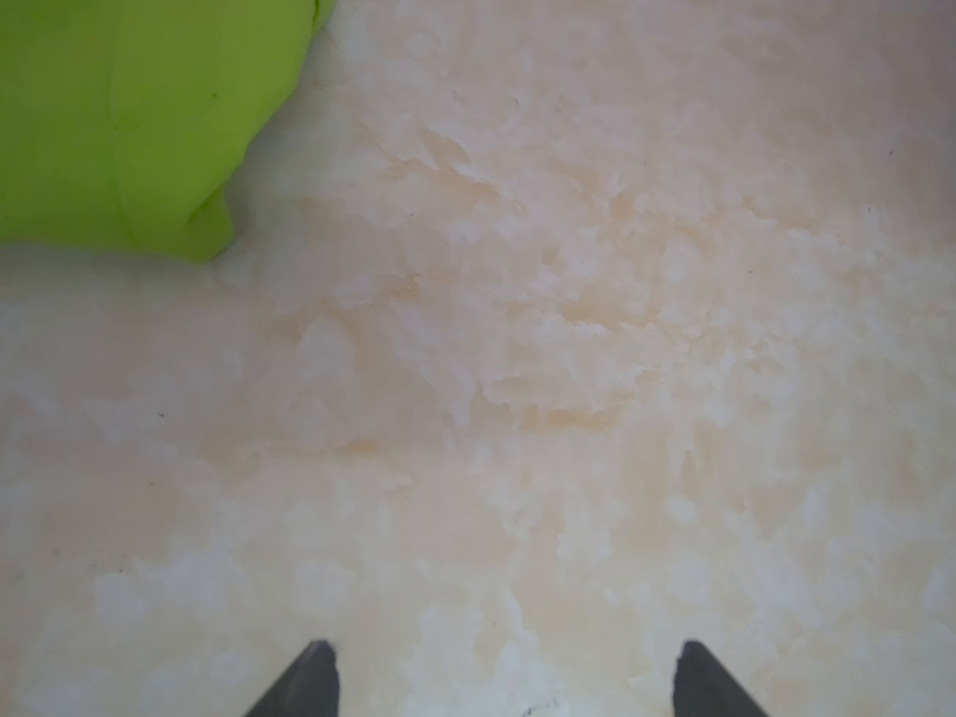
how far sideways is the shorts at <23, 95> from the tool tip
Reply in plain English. For the fingers to line up with the shorts at <23, 95>, the hand should shift 16.1 cm left.
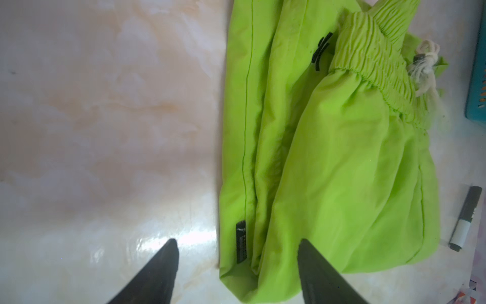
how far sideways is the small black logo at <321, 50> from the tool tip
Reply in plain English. For the fingers to line up with the small black logo at <321, 50>, the hand should shift 7.8 cm right.
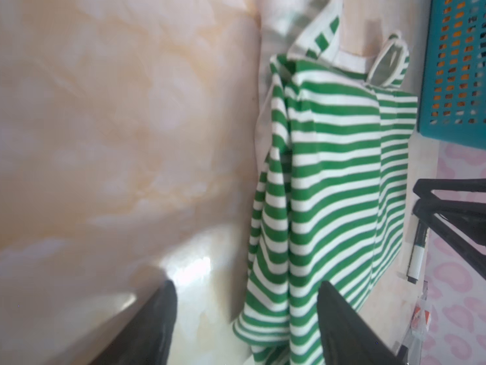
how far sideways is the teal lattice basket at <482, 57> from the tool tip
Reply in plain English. For the fingers to line up with the teal lattice basket at <482, 57>, the hand should shift 28.6 cm right.
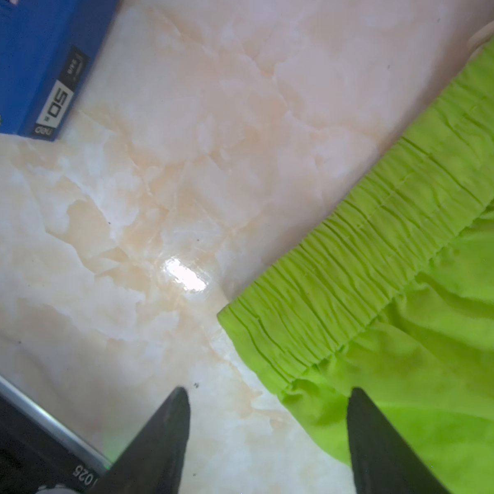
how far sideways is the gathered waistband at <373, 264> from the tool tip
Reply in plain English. For the fingers to line up with the gathered waistband at <373, 264>, the hand should shift 5.2 cm right.
